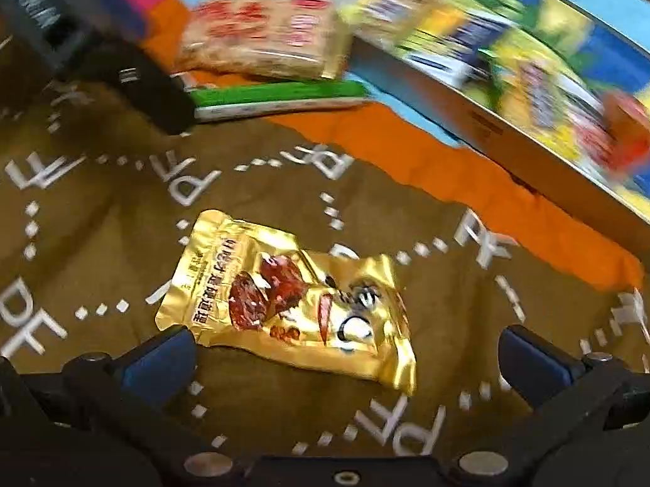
Depth of the gold pouch at (245, 288) from the viewer? Report lengths in cm. -> Approx. 18.4 cm
Sanity check: how long is the gold pouch at (245, 288) really? Report lengths in cm. -> Approx. 9.9 cm
